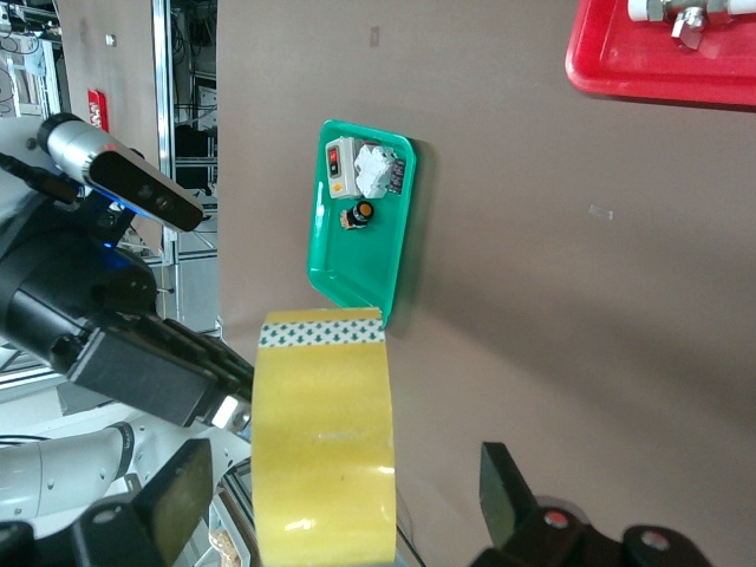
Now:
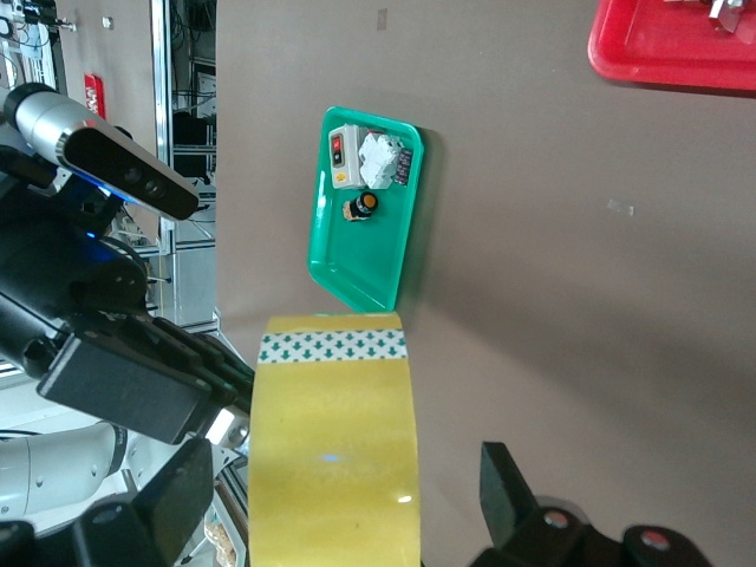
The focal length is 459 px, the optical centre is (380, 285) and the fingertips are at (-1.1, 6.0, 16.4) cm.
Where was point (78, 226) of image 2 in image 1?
[96, 237]
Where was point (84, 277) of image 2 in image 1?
[103, 281]
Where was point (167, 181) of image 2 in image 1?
[175, 196]
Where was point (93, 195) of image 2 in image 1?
[109, 209]
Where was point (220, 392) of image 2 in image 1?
[225, 382]
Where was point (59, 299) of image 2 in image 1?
[82, 301]
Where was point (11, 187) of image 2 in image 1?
[40, 203]
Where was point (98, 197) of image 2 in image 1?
[113, 211]
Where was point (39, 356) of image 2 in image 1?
[64, 352]
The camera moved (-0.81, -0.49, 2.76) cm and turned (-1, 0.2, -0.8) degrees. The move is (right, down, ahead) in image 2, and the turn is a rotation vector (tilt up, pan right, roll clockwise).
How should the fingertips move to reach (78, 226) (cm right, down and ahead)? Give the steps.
In image 1: (96, 237)
Lens distortion: small
Corrected for the turn = (96, 237) rotated by (1, -0.2, 0.8) degrees = (94, 225)
Parallax in x = 94 - 78 = 16 px
Pixels from centre = 94 - 380 = -286 px
Depth = (focal length * move right - pixels from centre * move ahead) / parallax = (459 * (-0.81) - (-286) * 2.76) / 16 = (-371.79 - (-789.36)) / 16 = 417.57 / 16 = 26.1 cm
Right of the camera: about -17.4 cm
Down from the camera: about -3.4 cm
From the fingertips = (right, down, depth) - fingertips = (-17.4, -3.4, 26.1) - (-1.1, 6.0, 16.4) = (-16.3, -9.4, 9.7) cm
Would closing now pinch that exact spot? no
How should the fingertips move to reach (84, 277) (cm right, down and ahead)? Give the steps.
In image 1: (103, 281)
Lens distortion: small
Corrected for the turn = (103, 281) rotated by (1, -0.2, 0.8) degrees = (101, 269)
Parallax in x = 101 - 84 = 17 px
Pixels from centre = 101 - 380 = -279 px
Depth = (focal length * move right - pixels from centre * move ahead) / parallax = (459 * (-0.81) - (-279) * 2.76) / 17 = (-371.79 - (-770.04)) / 17 = 398.25 / 17 = 23.4 cm
Right of the camera: about -15.3 cm
Down from the camera: about -0.4 cm
From the fingertips = (right, down, depth) - fingertips = (-15.3, -0.4, 23.4) - (-1.1, 6.0, 16.4) = (-14.2, -6.4, 7.0) cm
Would closing now pinch that exact spot? no
